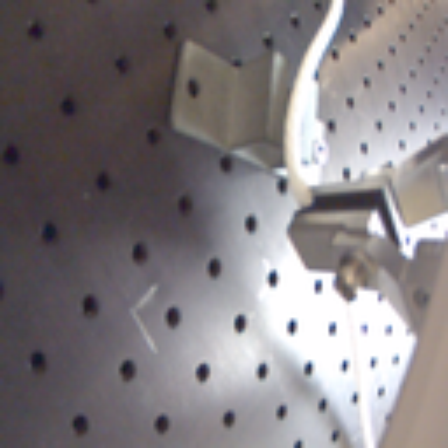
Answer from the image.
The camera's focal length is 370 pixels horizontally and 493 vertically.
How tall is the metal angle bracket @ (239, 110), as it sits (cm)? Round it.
Approximately 3 cm

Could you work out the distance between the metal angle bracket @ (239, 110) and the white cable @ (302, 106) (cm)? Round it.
Approximately 3 cm

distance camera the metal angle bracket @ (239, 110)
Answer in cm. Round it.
Approximately 15 cm

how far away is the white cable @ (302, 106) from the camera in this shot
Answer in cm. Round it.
Approximately 14 cm

